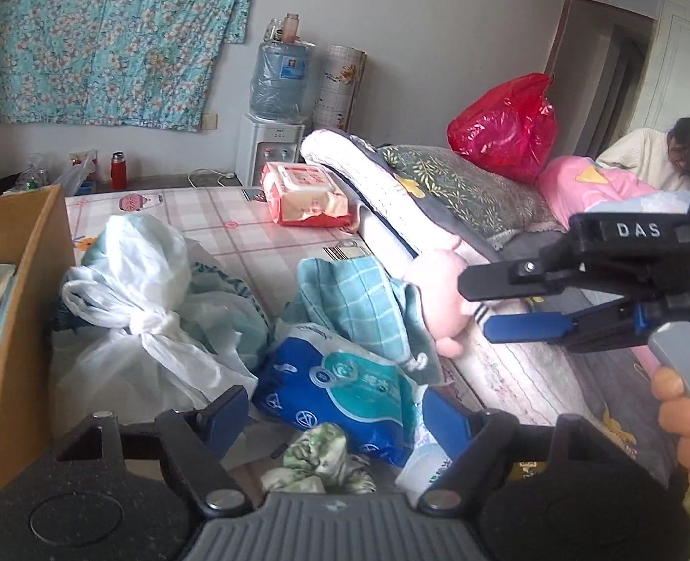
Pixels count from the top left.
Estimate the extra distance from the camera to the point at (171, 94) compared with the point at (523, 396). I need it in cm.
119.7 centimetres
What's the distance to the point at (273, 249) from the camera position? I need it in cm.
49.8 centimetres
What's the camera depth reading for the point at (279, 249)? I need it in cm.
50.1 centimetres
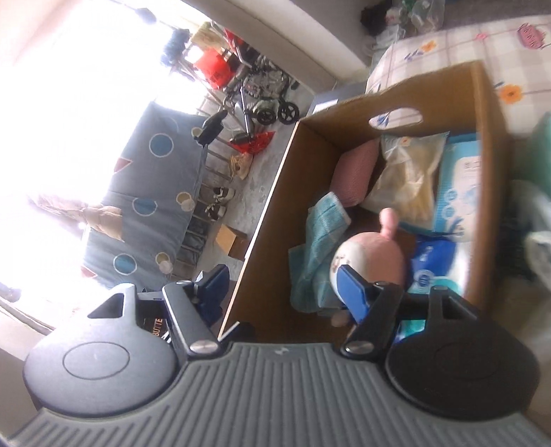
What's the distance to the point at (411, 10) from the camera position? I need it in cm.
96.2 centimetres
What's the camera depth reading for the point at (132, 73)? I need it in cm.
189.5 centimetres
